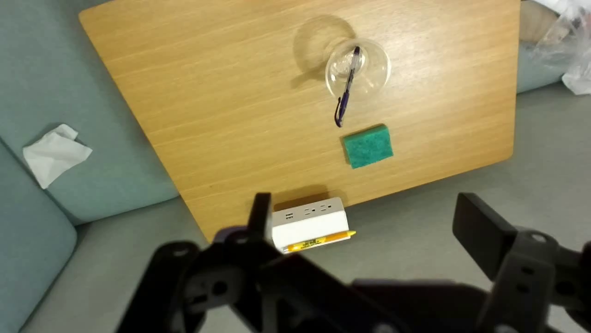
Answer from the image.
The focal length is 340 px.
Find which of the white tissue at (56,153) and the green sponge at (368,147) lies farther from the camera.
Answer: the white tissue
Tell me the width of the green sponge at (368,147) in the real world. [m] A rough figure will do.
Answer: 0.08 m
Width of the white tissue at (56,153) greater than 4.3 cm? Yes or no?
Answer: yes
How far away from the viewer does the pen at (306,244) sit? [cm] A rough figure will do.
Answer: 67 cm
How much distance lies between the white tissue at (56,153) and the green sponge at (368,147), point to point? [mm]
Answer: 753 mm
